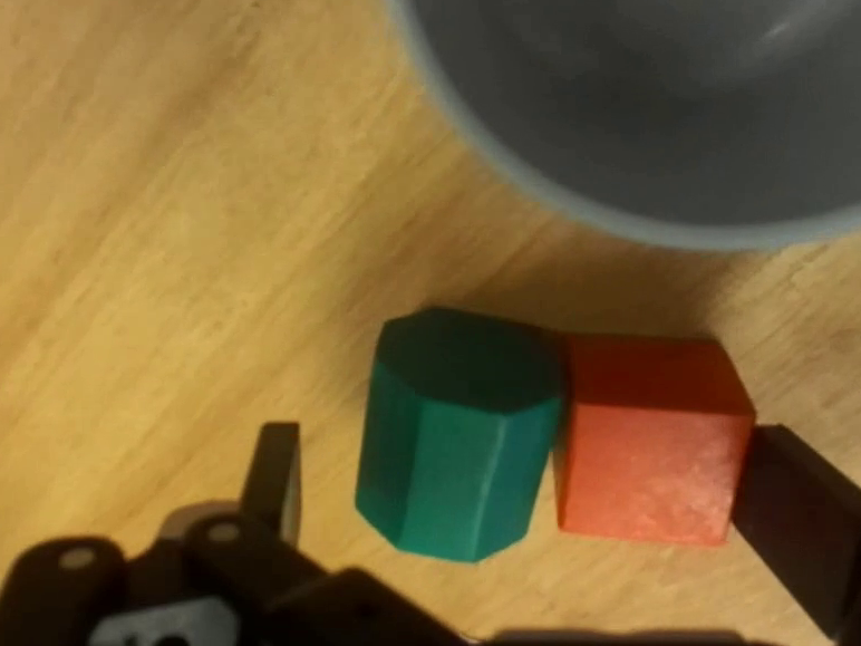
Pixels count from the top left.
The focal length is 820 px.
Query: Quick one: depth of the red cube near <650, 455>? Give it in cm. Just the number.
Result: 15.2
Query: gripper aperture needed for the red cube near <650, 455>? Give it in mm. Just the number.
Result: 33
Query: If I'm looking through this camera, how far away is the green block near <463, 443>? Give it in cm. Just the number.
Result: 14.9
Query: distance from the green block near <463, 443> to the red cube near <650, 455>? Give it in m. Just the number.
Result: 0.035
